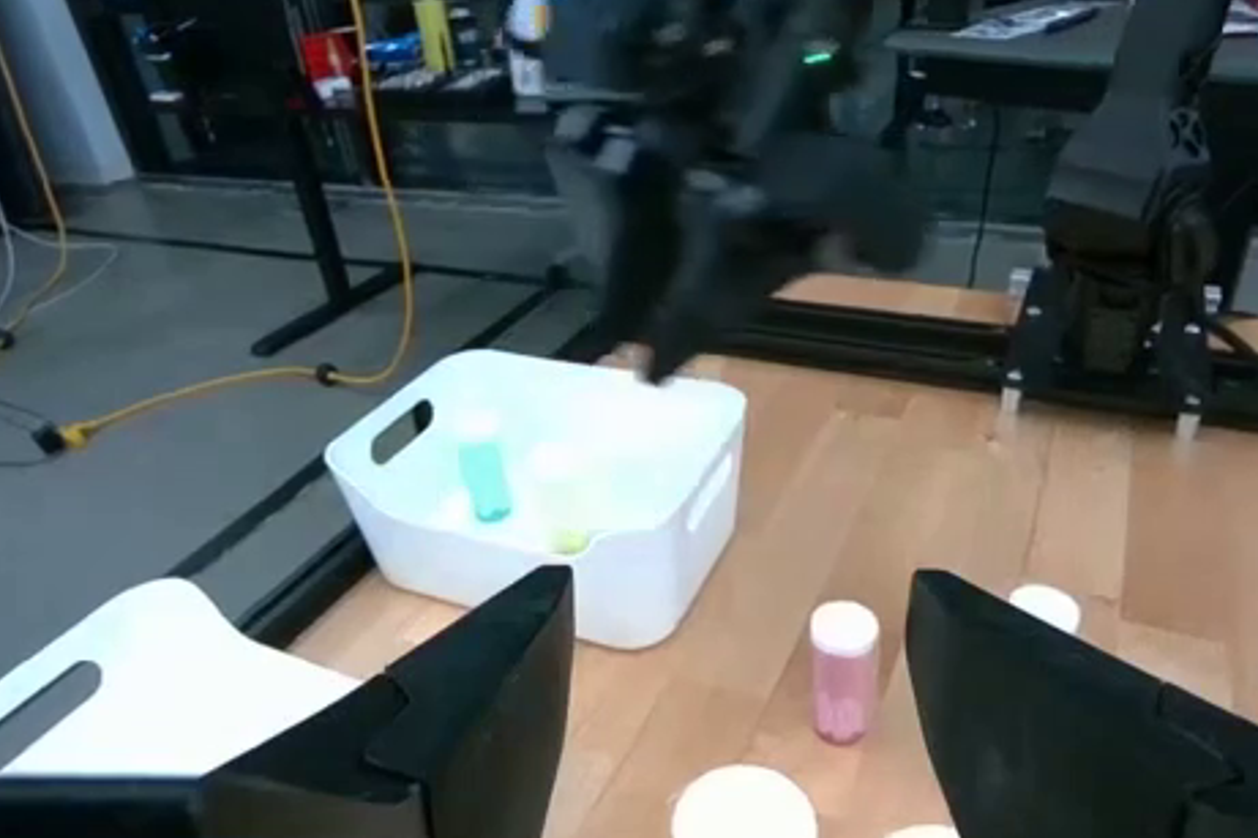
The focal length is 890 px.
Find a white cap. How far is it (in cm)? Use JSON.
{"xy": [743, 812], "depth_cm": 28.5}
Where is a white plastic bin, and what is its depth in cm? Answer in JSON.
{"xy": [650, 438], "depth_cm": 51.7}
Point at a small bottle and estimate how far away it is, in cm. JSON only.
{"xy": [847, 626], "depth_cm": 35.8}
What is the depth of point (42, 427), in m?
2.563
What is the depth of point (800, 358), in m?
0.676
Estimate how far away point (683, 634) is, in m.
0.449
